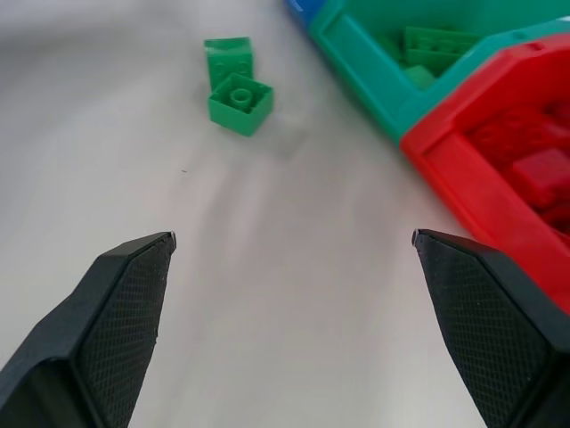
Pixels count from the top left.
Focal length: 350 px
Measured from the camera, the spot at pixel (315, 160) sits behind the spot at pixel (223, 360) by 7 centimetres.
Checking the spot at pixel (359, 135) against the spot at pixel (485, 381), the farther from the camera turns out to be the spot at pixel (359, 135).
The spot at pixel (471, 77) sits 18 centimetres from the camera.
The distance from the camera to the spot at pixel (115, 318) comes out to 6 centimetres.
